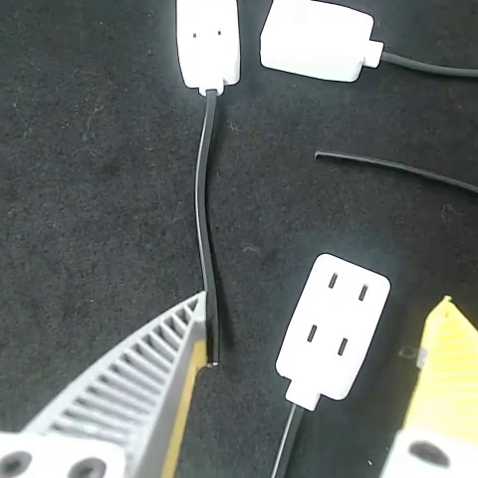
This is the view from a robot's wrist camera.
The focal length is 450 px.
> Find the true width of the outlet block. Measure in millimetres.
about 29mm
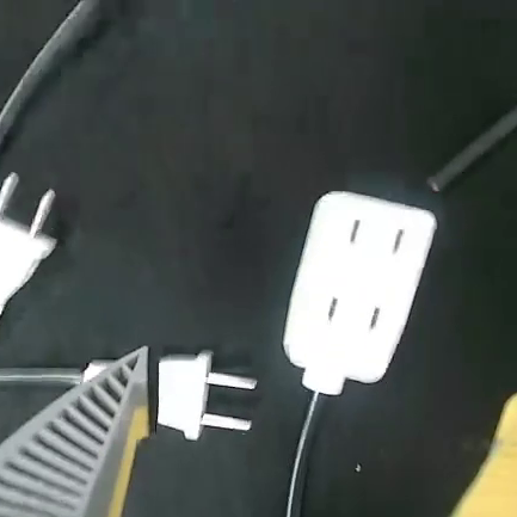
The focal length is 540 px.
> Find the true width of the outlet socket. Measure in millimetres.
about 31mm
